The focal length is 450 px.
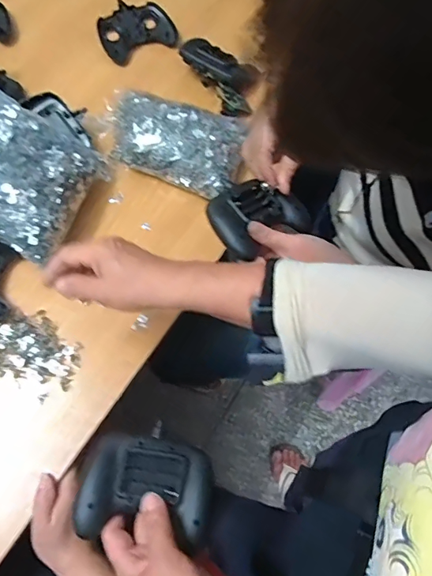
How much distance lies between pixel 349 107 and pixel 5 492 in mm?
525

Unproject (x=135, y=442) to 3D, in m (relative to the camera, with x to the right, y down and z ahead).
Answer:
(-0.076, 0.146, 0.419)

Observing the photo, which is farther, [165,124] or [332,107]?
[165,124]

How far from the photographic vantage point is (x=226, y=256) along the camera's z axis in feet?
1.681

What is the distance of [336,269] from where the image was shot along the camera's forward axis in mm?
375

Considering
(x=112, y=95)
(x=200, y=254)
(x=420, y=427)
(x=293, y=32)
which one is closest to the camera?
(x=293, y=32)

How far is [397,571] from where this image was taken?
0.210 metres

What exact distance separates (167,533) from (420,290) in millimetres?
277

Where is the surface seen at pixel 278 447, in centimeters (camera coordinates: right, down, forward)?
(18.0, 46.0, 128.7)

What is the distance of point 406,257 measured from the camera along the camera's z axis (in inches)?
20.21

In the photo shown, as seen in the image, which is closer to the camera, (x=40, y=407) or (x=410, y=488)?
(x=410, y=488)

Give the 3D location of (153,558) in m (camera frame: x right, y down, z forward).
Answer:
(-0.050, 0.216, 0.355)

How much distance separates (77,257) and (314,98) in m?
0.256

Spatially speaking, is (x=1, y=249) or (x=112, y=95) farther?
(x=112, y=95)

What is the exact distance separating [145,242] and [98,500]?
340 millimetres

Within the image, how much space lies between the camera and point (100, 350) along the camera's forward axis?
562 mm

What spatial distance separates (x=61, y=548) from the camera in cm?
49.3

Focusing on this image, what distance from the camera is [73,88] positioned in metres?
0.699

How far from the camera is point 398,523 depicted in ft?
0.724

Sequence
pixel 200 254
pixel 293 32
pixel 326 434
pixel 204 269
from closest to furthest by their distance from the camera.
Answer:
1. pixel 293 32
2. pixel 204 269
3. pixel 200 254
4. pixel 326 434

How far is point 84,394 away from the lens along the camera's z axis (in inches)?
21.37

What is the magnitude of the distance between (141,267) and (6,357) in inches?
10.86

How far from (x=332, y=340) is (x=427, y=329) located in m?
0.071
